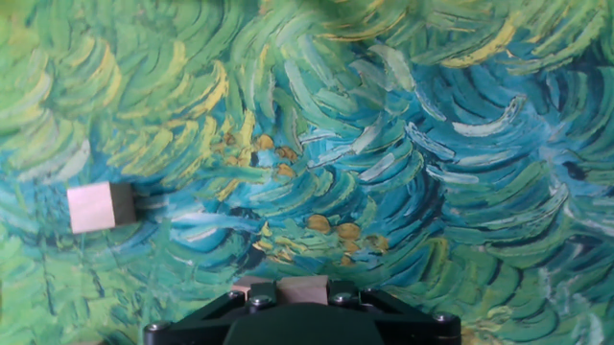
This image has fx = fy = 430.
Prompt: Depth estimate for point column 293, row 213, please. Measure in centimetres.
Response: It's 29.5 cm away.

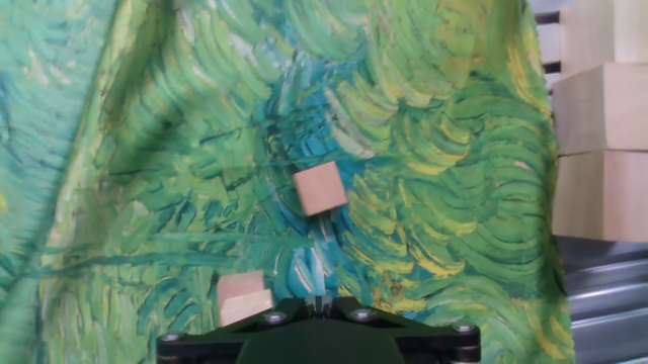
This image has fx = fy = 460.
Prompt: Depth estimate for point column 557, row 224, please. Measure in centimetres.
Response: It's 35.2 cm away.

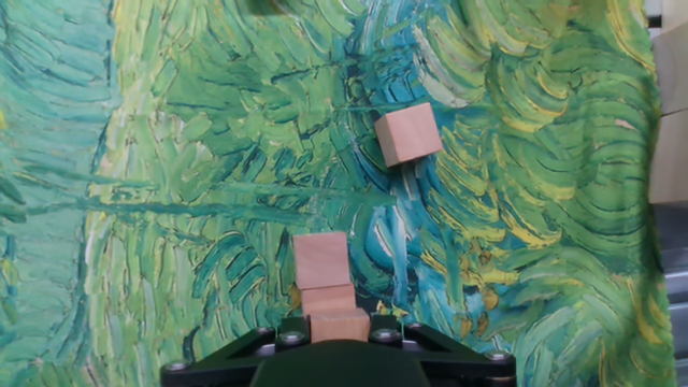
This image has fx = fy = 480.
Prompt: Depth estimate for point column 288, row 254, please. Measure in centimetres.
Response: It's 30.3 cm away.

